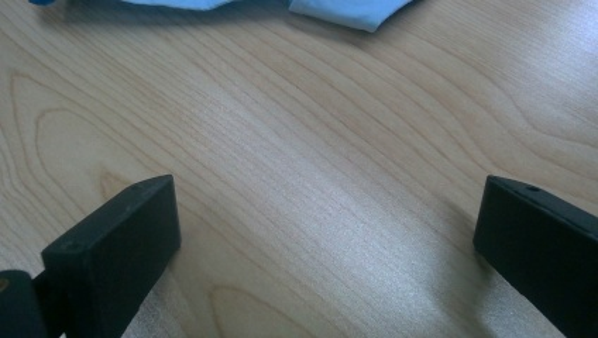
So which is further, point x=370, y=103 or point x=248, y=279? Answer in a sentence.

I think point x=370, y=103.

Distance from point x=28, y=204 to point x=103, y=109, in cm? Tell me briefly.

Best guess: 4 cm.

Find the distance between point x=334, y=85 and the camera. In cm, please. Tell me briefly.

13 cm.

From the camera's point of view, is point x=28, y=204 more than 20 cm away? True or false?

false

